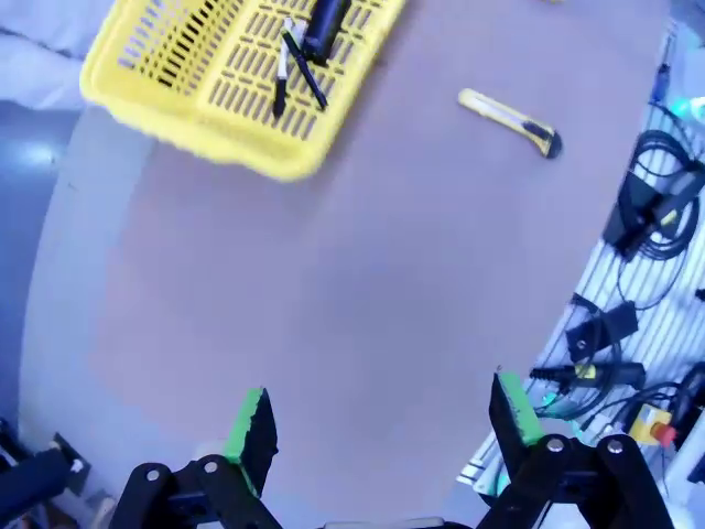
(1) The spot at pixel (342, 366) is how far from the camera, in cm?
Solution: 50.0 centimeters
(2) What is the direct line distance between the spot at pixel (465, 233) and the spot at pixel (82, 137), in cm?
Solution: 172.4 centimeters
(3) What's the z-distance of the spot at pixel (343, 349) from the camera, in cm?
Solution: 49.7 centimeters
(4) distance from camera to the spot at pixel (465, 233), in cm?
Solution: 46.6 centimeters
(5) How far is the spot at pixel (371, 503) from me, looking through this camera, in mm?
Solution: 525 millimeters
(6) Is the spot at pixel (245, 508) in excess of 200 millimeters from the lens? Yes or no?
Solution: no
